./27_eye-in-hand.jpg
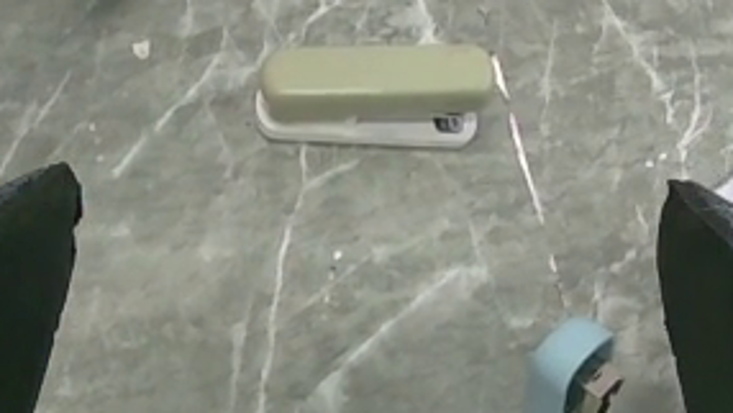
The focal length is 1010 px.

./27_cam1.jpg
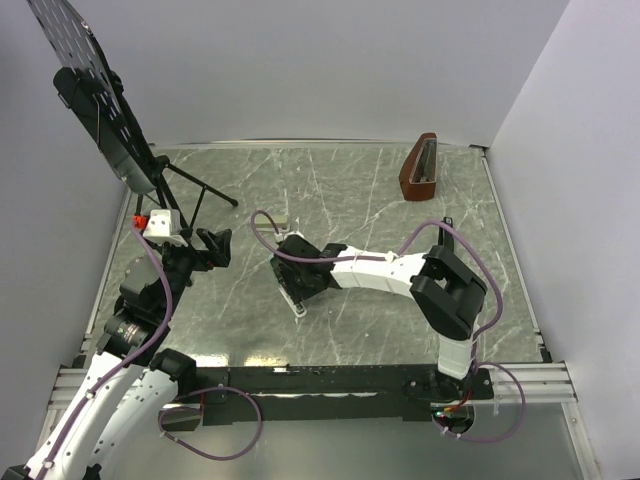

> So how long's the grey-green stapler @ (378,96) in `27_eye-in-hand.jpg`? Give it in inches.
approximately 4.1 inches
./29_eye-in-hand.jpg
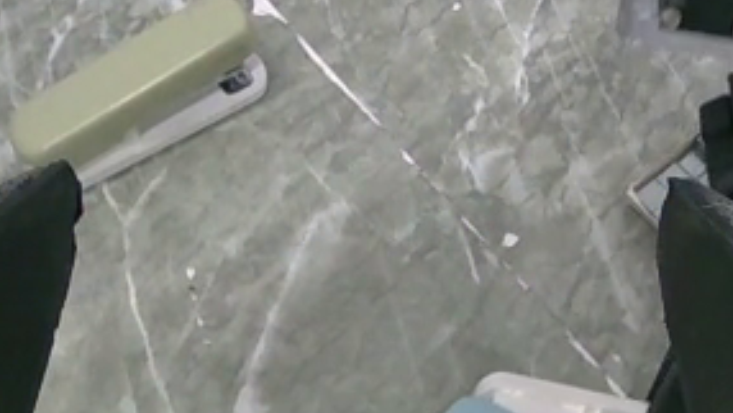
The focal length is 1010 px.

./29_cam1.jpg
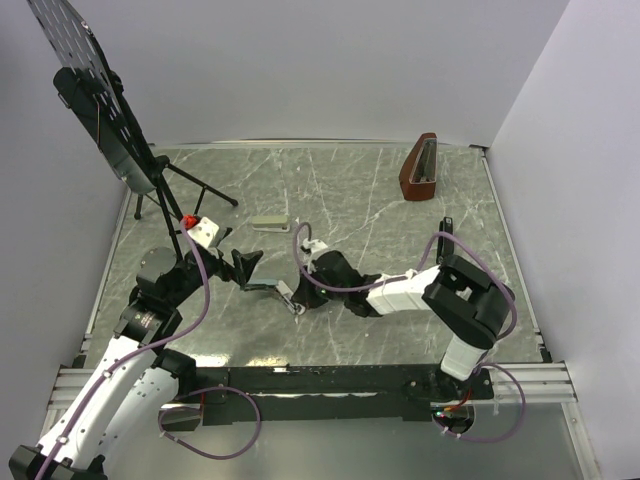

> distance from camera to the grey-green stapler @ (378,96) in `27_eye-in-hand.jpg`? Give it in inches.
approximately 17.4 inches
